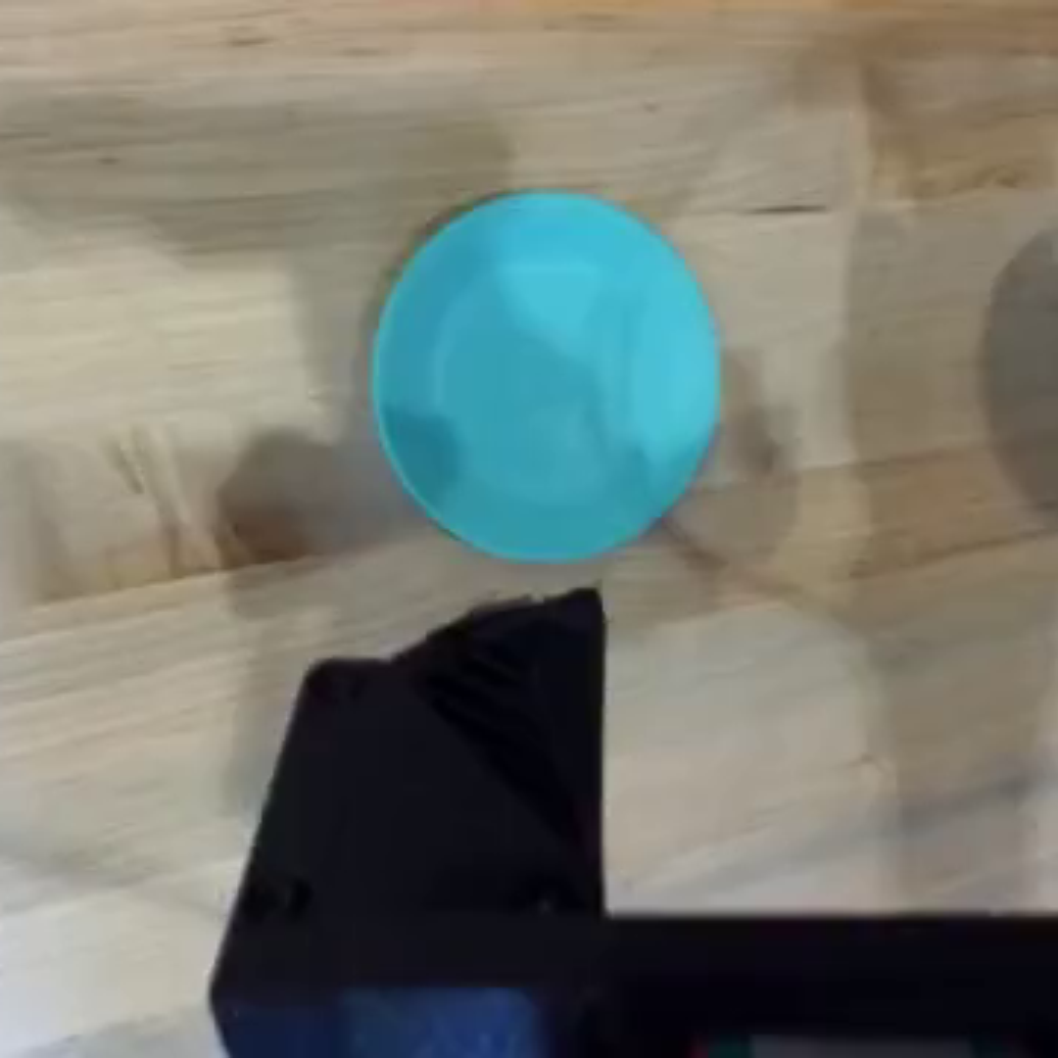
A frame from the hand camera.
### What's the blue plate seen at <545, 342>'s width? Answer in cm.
11 centimetres

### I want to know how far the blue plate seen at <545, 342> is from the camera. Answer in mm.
337 millimetres

